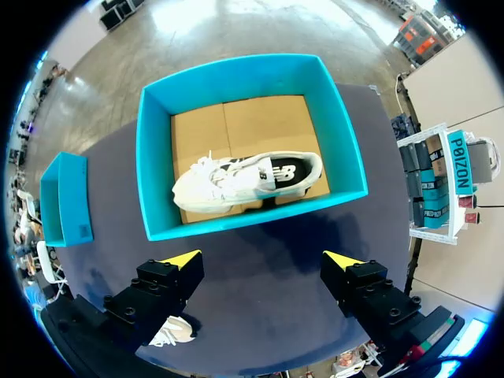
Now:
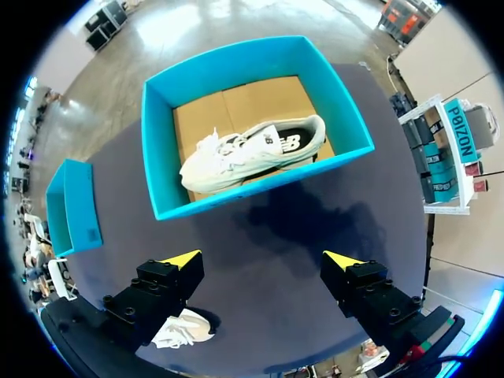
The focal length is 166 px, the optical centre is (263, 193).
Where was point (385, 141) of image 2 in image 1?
[382, 173]
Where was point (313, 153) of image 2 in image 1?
[306, 187]
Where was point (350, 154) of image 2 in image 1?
[344, 197]
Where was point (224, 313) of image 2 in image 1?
[207, 318]
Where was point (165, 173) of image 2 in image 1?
[158, 187]
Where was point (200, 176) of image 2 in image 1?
[191, 199]
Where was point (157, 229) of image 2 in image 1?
hidden
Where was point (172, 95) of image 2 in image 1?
[172, 103]
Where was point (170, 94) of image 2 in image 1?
[169, 101]
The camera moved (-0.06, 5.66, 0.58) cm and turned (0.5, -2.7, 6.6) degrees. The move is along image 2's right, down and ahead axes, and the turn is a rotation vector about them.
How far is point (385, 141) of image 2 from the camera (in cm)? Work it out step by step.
In image 1: (382, 173)
Lens distortion: too large to triangulate
Estimated depth: about 37.1 cm
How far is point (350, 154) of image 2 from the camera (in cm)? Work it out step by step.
In image 1: (344, 197)
Lens distortion: too large to triangulate
Estimated depth: about 22.5 cm
